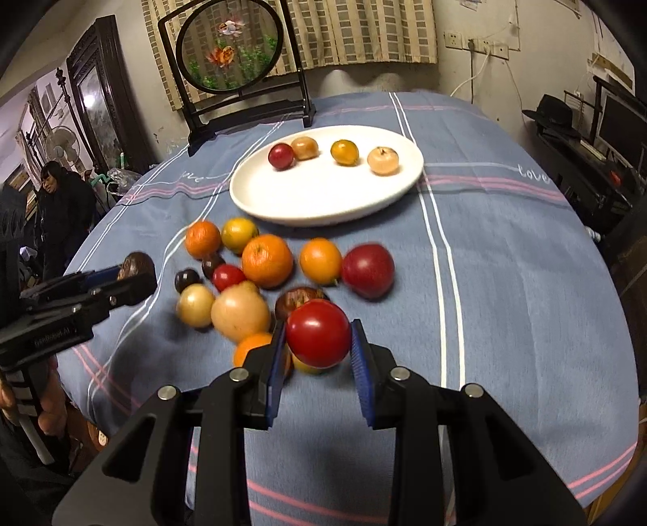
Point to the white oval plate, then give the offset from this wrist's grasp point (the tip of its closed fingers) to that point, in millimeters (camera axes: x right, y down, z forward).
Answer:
(283, 204), offset (-46, -109, 168)

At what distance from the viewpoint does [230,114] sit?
1.878 ft

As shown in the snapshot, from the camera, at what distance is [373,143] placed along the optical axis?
35.0 cm

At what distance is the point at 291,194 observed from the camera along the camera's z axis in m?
0.309

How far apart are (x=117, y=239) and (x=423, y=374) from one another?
523 mm

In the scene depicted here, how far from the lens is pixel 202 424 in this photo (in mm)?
51

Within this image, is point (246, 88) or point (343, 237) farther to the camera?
point (246, 88)

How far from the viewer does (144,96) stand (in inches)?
41.49

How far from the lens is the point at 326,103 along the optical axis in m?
0.615

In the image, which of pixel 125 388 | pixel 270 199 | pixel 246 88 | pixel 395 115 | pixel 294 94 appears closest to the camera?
pixel 125 388

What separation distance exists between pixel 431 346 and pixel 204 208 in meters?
0.352

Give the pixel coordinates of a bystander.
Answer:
[61,211]

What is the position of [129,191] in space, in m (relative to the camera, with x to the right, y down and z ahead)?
(-0.500, -0.190, 0.489)

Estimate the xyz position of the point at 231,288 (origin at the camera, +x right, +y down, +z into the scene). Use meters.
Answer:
(-0.066, 0.018, 0.175)

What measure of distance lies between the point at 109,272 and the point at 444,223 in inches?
12.54

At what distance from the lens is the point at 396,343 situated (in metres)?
0.165

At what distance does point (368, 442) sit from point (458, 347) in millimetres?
89

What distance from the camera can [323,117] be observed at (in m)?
0.534

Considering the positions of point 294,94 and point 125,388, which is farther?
point 294,94

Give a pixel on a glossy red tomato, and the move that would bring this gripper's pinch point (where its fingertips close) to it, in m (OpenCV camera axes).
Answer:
[318,333], offset (-0.002, -0.007, -0.026)
